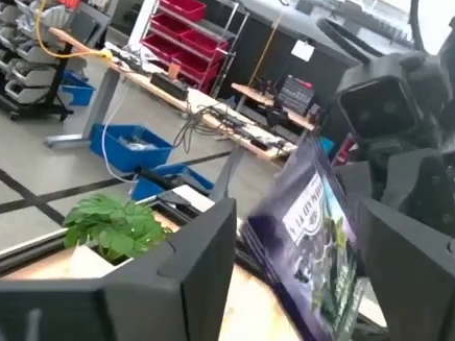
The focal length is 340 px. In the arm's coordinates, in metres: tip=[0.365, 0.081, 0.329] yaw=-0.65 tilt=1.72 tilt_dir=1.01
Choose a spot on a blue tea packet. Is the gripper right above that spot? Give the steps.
Blue tea packet: pixel (317, 239)
Spot straight below the gripper: (270, 264)
Offset right in the picture ≈ 0.019 m
Offset up in the picture ≈ 0.027 m
Picture right, in the arm's axes = (cos(yaw), sin(yaw)) = (cos(-0.65), sin(-0.65)) = (0.796, -0.605)
Picture up, in the arm's axes = (-sin(yaw), cos(yaw)) = (0.605, 0.796)
Move = offset right × picture right + offset up × picture up = 0.019 × (0.796, -0.605) + 0.027 × (0.605, 0.796) = (0.031, 0.010) m
Goal = tip + move = (0.365, 0.081) + (0.031, 0.010) = (0.396, 0.091) m
Distance to move = √(0.031² + 0.010²) = 0.033 m
Lined up (within 0.02 m)? 0.033 ≥ 0.02, so no
